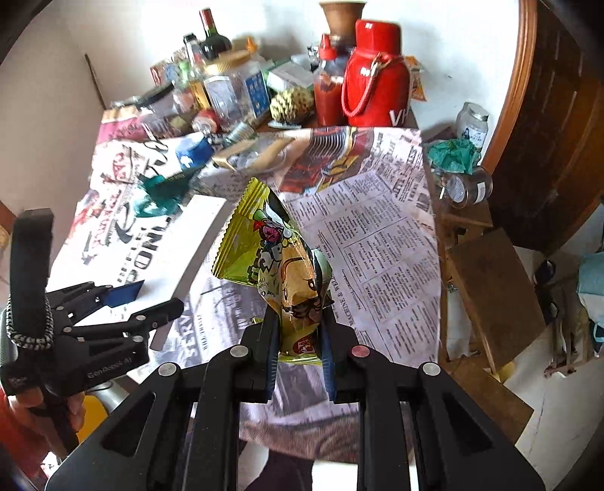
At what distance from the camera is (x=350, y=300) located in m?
0.21

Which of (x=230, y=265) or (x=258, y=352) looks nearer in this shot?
(x=258, y=352)

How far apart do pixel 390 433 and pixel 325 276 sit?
7.9cm

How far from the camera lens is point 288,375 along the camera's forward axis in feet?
0.62

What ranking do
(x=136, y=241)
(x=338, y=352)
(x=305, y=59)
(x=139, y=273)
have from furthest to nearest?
1. (x=305, y=59)
2. (x=136, y=241)
3. (x=139, y=273)
4. (x=338, y=352)

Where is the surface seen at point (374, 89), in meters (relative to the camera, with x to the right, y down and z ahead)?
(0.104, -0.211, 0.241)

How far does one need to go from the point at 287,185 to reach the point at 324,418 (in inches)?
10.86

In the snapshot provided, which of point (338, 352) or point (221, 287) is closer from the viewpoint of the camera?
point (338, 352)

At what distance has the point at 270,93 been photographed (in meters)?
0.41

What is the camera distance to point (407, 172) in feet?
0.95

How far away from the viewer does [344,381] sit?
6.6 centimetres

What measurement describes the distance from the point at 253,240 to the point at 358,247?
153 mm

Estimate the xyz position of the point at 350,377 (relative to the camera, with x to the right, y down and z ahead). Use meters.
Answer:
(0.018, 0.042, 0.067)

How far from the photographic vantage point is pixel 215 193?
0.32m

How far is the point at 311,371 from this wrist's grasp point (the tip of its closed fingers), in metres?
0.09

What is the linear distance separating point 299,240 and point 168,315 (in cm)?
12.7

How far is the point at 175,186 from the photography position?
0.25 meters

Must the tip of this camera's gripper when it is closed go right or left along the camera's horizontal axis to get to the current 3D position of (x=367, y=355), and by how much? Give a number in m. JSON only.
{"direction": "right", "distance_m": 0.024}

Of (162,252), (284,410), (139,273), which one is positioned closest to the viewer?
(284,410)

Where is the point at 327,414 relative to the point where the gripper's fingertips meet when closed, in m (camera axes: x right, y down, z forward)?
(0.027, 0.106, 0.035)

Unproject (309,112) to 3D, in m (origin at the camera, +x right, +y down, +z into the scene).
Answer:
(0.025, -0.248, 0.368)

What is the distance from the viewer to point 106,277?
28.5 centimetres

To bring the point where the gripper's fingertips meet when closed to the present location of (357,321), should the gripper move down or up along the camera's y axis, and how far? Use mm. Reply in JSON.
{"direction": "down", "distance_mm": 30}

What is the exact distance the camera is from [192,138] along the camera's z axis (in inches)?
14.00

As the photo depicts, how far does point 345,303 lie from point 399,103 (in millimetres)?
277

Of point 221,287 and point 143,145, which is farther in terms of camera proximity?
point 143,145

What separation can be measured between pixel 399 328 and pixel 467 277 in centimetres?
41.6
